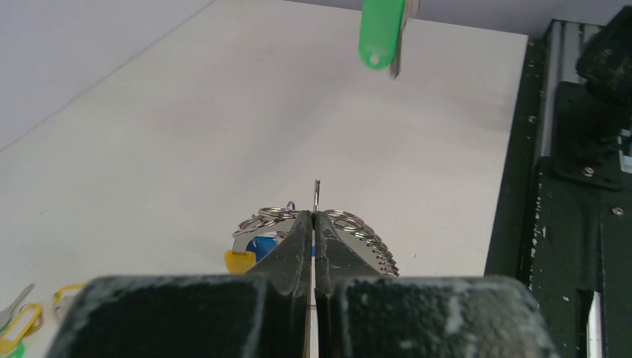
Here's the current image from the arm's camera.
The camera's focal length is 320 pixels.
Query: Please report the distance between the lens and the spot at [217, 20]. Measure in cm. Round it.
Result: 73cm
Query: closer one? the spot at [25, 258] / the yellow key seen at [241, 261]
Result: the yellow key seen at [241, 261]
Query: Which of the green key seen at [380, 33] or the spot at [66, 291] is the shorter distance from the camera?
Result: the green key seen at [380, 33]
